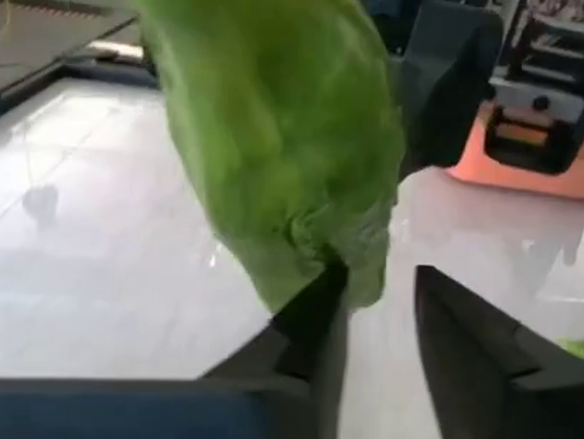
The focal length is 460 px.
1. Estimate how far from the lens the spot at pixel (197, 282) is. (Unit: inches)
12.5 inches.
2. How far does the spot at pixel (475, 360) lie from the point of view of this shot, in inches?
2.7 inches.
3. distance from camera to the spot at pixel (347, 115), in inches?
3.7 inches.
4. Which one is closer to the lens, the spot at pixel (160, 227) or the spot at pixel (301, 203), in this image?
The spot at pixel (301, 203).
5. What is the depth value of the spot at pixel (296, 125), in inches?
3.6 inches.
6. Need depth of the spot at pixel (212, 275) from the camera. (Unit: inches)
12.7 inches.
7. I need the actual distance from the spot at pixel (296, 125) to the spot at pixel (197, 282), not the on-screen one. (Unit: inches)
9.5 inches.
